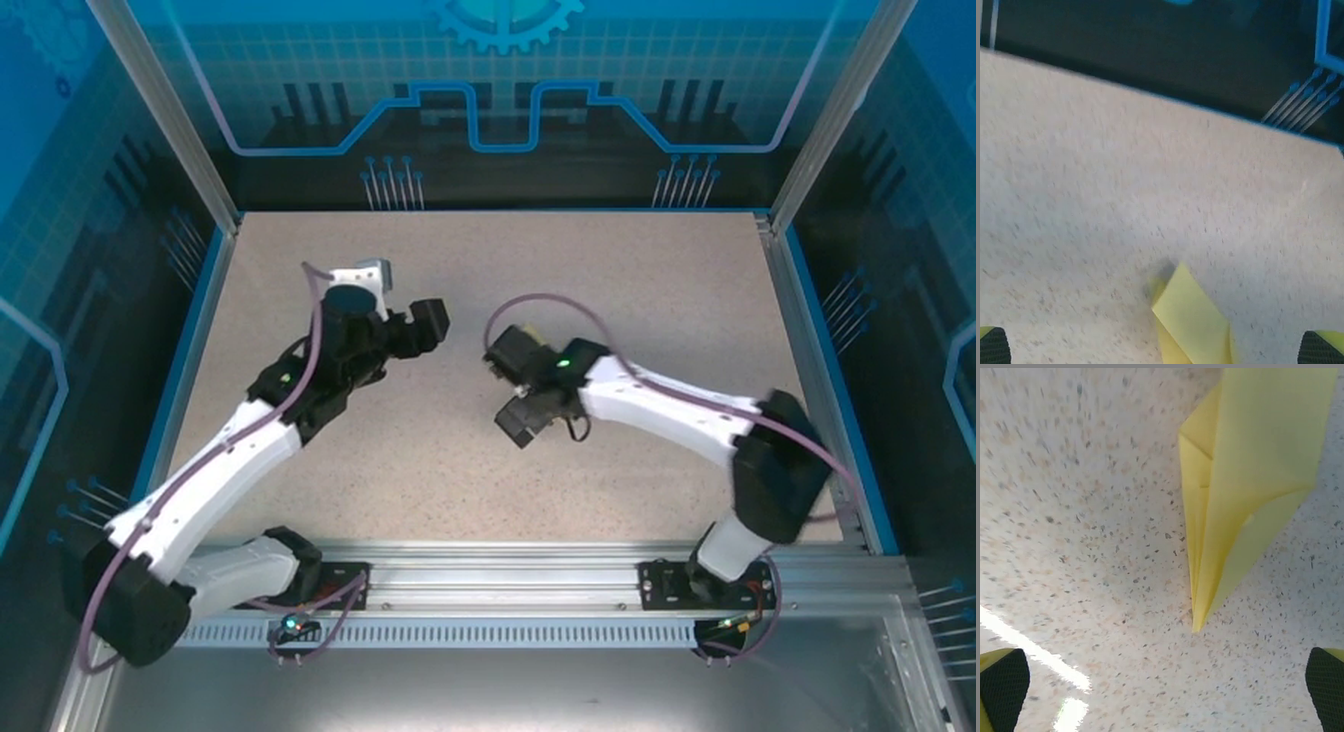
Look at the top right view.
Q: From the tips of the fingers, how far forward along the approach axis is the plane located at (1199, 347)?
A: 20.9 cm.
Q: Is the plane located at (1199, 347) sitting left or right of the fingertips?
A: Right.
